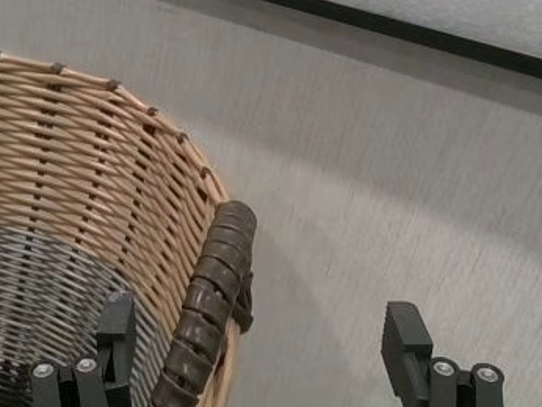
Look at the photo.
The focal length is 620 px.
Compute the depth of point [404, 135] in camera coordinates. (Unit: mm)
444 mm
From the camera, how far is point [491, 141] (mm)?
422 mm
Depth estimate for point [232, 75], please. (Unit: mm)
479 mm
